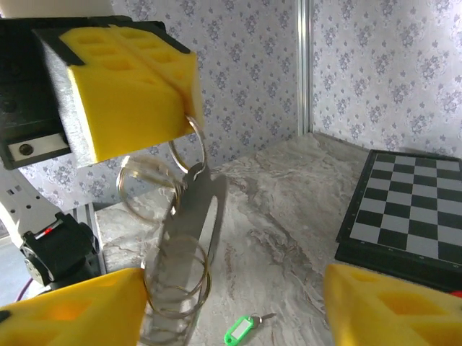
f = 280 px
[request] How much lateral travel brings the tool tip in line with the key near <242, 332> in m?
[reply] right: 0.014
[request] How far forward until the jaws are level with the key near <242, 332> in m? Digits only.
[reply] 0.181
[request] Camera frame question: should the TCP go up or down to point at the key near <242, 332>?
[reply] down
